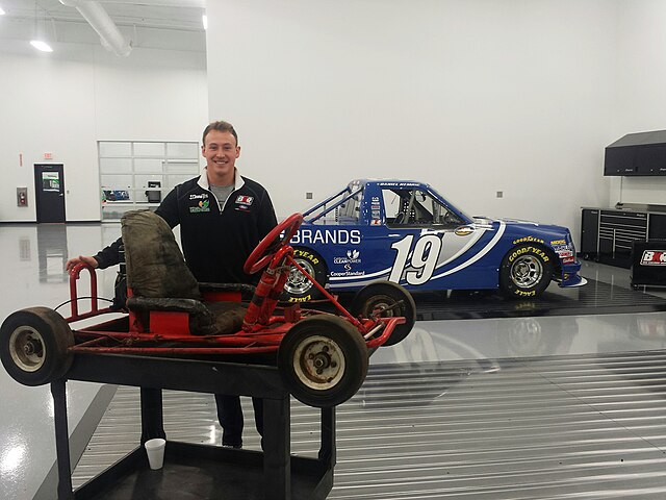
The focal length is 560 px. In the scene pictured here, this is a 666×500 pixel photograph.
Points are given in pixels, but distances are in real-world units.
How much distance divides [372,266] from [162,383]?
4.28m

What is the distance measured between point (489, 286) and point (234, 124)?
17.0ft

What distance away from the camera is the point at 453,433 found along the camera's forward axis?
311cm

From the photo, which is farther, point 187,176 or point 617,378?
point 187,176

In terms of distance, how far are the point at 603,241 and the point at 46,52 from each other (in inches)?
637

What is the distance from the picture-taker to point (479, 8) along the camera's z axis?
9578mm

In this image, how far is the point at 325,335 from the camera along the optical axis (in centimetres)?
185

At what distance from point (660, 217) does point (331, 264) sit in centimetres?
530

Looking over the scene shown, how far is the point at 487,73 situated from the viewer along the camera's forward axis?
969cm

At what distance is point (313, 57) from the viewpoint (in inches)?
366

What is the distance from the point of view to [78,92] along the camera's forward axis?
55.9 feet

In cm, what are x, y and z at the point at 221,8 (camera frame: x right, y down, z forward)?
(-180, -388, 902)

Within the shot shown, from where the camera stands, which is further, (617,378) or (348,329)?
(617,378)

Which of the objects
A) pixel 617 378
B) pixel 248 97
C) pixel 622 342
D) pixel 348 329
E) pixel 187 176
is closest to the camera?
pixel 348 329

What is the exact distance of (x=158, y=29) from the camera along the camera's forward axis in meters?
17.0

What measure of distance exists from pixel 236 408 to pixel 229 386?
964mm

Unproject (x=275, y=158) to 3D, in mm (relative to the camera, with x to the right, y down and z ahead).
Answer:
(-962, -1516, 9320)

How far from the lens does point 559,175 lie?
10008 millimetres

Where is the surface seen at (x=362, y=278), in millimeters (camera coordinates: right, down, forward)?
(322, 311, 6074)

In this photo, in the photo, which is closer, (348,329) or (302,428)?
(348,329)

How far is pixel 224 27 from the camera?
356 inches

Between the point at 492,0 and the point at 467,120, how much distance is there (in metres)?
2.07

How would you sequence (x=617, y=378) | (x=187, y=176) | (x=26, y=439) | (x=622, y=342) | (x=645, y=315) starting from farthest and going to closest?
(x=187, y=176) → (x=645, y=315) → (x=622, y=342) → (x=617, y=378) → (x=26, y=439)
